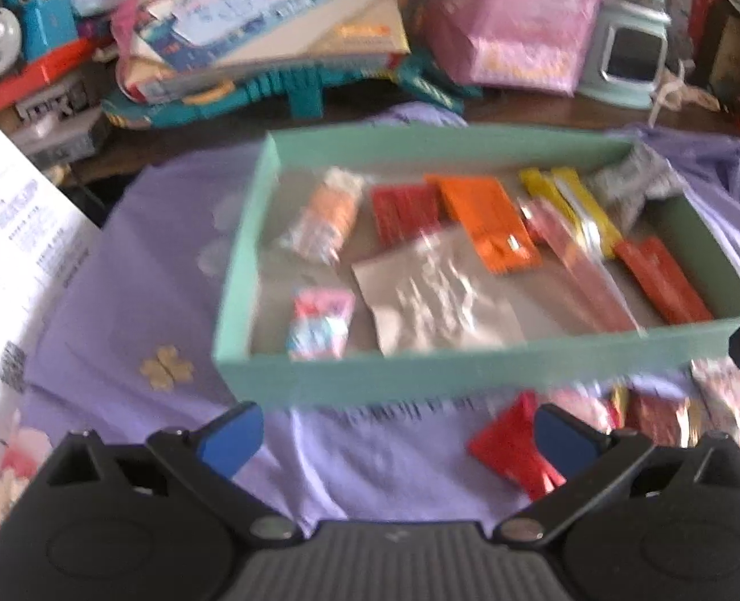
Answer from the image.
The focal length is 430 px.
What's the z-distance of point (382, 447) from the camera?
approximately 23.8 centimetres
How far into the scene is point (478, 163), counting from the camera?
approximately 38.3 centimetres
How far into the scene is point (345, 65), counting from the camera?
approximately 42.0 centimetres
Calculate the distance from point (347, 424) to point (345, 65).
approximately 37.7 centimetres
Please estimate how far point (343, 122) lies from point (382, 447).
approximately 36.9 centimetres
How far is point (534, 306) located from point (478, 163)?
approximately 16.4 centimetres
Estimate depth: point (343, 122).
approximately 46.1 centimetres
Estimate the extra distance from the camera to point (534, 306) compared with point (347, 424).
approximately 4.5 centimetres
